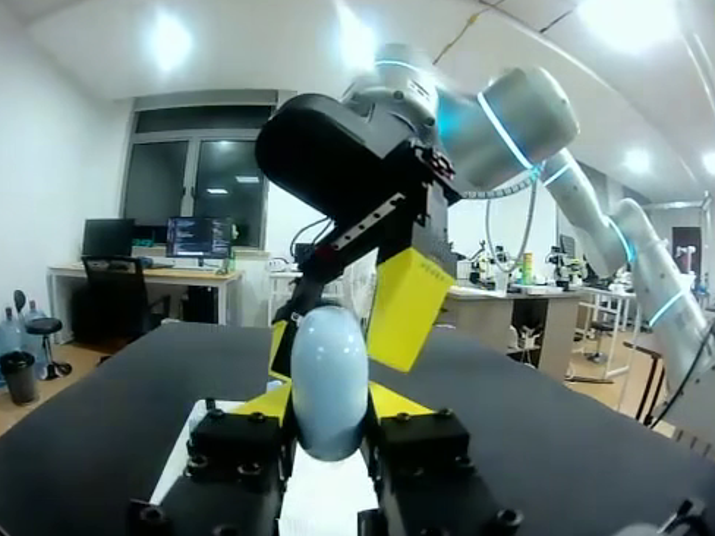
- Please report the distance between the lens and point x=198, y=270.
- 1990 mm.
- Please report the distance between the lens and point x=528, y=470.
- 189 mm.
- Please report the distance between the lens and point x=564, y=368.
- 1730 mm.
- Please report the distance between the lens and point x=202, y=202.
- 2640 mm.
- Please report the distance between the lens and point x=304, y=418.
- 90 mm.
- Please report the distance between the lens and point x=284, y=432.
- 80 mm.
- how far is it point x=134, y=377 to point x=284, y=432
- 362 mm.
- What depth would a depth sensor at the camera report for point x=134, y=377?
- 305 mm.
